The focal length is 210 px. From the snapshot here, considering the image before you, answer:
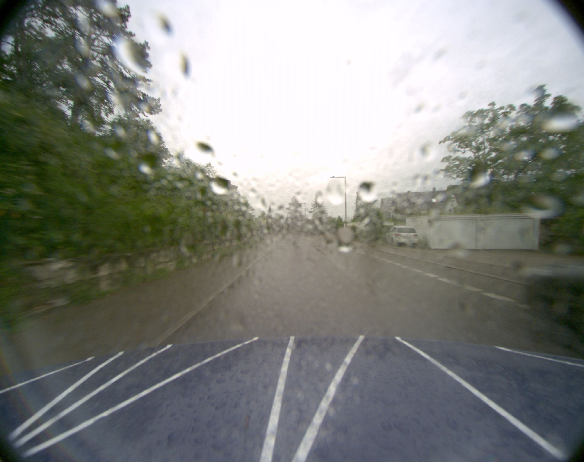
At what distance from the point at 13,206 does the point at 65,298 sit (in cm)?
258

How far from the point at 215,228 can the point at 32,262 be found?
28.4 feet

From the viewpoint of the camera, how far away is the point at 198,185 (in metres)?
20.4

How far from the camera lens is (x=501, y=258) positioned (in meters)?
9.40

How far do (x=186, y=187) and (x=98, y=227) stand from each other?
1384 centimetres

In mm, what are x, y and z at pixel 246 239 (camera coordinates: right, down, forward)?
(-4551, 618, 19856)

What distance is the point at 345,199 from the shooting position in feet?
85.9

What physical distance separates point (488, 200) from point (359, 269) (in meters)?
16.7

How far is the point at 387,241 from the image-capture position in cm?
1809

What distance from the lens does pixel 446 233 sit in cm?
1430

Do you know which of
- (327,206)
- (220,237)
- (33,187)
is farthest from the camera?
(327,206)

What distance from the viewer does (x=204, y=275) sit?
774cm

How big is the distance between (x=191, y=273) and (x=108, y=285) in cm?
333

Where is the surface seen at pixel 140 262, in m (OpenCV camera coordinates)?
(-4.55, 0.85, 6.12)

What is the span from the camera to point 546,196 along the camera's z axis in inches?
484

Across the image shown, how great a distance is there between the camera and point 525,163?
15084 millimetres

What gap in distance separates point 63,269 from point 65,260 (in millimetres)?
897

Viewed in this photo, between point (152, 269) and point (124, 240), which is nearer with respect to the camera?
point (124, 240)

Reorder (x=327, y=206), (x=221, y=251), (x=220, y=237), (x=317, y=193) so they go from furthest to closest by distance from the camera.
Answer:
(x=327, y=206), (x=317, y=193), (x=220, y=237), (x=221, y=251)

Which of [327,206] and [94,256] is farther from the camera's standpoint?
[327,206]

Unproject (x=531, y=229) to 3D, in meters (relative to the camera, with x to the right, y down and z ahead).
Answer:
(15.28, -0.23, 13.16)

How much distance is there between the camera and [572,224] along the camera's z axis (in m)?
11.4

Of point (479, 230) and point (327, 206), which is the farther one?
point (327, 206)
